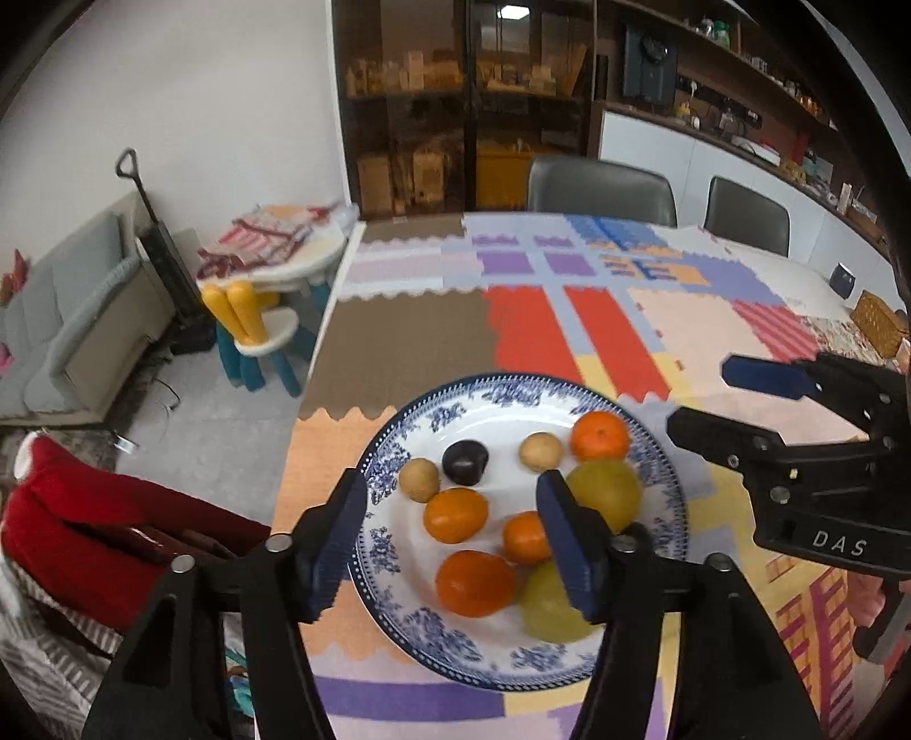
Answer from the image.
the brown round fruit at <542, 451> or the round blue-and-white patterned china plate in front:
The brown round fruit
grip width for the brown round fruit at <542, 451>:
2.7 cm
